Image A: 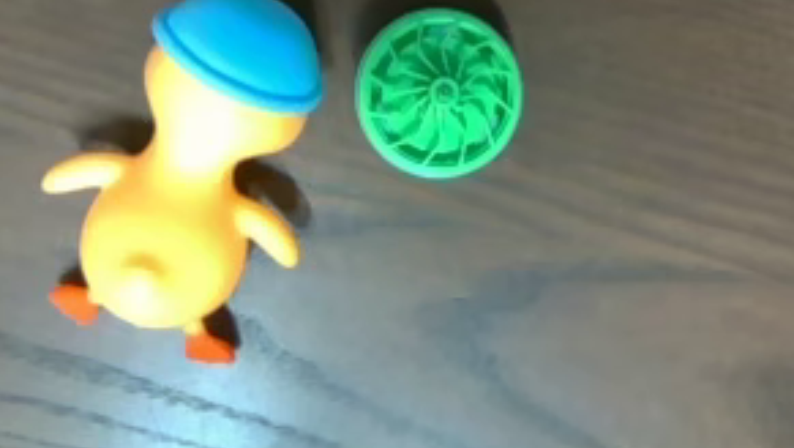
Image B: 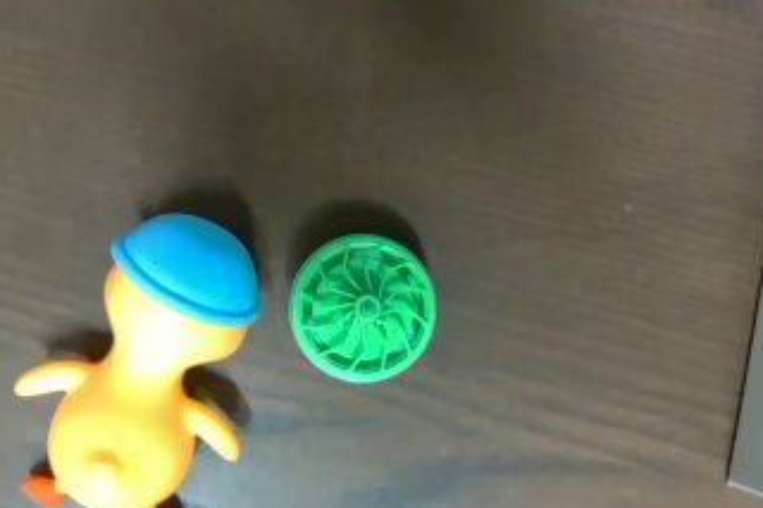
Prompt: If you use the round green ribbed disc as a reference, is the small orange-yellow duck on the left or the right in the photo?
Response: left

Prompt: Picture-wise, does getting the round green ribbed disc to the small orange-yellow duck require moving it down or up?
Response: down

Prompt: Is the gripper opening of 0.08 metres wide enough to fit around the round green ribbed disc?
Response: yep

